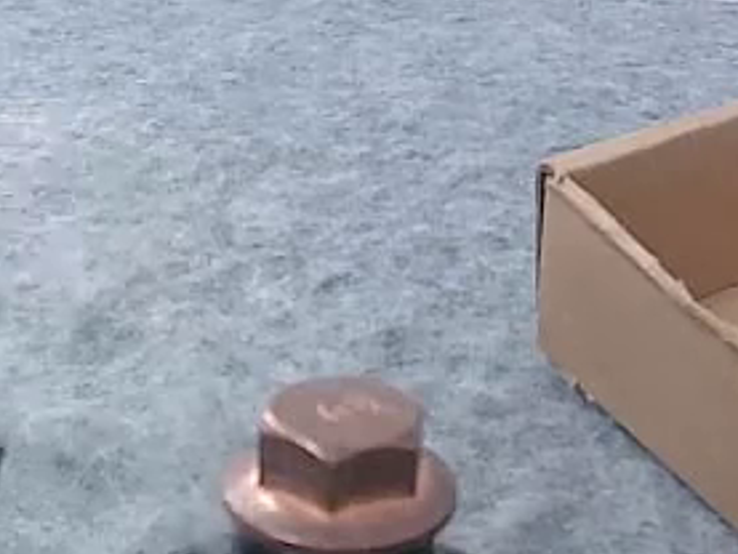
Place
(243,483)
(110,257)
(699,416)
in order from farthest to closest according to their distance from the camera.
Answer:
(110,257), (699,416), (243,483)

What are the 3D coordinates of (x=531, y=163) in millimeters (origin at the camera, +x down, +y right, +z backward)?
(-30, 44, -322)

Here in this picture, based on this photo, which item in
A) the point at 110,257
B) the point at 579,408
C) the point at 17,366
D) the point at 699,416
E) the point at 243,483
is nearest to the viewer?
the point at 243,483

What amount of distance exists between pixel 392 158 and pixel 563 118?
5.3cm

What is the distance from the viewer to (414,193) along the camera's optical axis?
1.025 ft

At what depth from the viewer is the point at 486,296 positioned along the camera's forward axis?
26.7 centimetres

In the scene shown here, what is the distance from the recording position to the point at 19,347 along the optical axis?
26.8cm

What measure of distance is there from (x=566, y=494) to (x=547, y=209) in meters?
0.052

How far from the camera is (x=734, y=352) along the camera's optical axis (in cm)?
17.5

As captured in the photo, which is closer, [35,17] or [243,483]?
[243,483]

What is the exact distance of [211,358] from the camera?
25.8 cm

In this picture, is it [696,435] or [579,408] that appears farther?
[579,408]

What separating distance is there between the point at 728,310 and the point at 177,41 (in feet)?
0.799

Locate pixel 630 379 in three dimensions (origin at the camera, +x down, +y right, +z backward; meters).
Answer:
(0.018, 0.046, -0.208)

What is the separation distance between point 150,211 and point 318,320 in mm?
74

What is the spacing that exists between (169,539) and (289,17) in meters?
0.260

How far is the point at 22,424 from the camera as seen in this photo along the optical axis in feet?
0.797

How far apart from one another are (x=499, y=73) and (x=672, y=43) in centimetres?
5.9

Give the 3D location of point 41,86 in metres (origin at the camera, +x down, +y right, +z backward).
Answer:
(-0.062, -0.106, -0.397)

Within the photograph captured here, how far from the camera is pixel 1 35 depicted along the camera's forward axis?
17.37 inches

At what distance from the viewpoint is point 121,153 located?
349mm

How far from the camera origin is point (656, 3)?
0.418 m

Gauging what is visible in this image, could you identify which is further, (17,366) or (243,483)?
(17,366)
